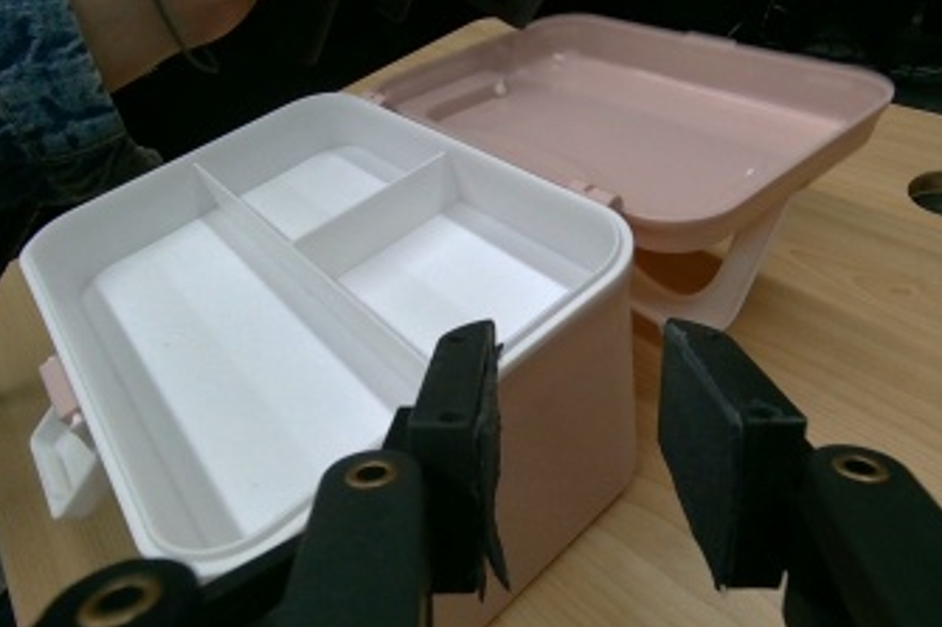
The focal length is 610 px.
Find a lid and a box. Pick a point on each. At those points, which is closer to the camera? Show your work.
Lid: at (687, 125), depth ≈ 31.1 cm
Box: at (257, 285), depth ≈ 24.8 cm
Comparison: 24.8 < 31.1
Answer: box
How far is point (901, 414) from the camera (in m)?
0.28
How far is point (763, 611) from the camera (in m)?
0.23
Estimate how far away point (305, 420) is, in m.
0.20
